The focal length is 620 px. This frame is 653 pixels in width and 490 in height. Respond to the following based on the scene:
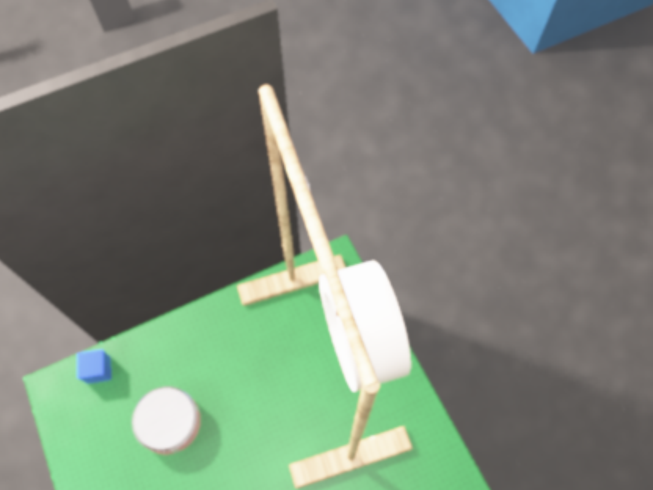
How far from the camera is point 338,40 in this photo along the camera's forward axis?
2092mm

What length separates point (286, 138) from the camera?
0.50 meters

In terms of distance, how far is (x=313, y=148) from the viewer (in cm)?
190.6

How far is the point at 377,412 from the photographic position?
840mm

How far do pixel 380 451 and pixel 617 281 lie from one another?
3.862 ft

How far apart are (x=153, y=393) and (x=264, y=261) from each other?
698mm

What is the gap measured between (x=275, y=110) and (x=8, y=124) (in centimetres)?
46.1

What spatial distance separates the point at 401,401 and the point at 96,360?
1.380 ft

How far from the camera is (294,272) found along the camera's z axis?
0.88m

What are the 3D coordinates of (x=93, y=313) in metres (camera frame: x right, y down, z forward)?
(-0.501, 0.147, 1.318)

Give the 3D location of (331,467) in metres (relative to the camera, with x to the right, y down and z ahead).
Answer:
(0.007, 0.289, 0.798)

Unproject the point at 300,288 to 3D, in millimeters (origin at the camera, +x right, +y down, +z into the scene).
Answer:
(-39, 64, 914)

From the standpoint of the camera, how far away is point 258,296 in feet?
2.95

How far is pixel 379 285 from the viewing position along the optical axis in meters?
0.51

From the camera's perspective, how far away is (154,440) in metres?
0.79

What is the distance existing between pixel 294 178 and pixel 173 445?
465 mm

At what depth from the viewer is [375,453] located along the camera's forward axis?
2.643 feet
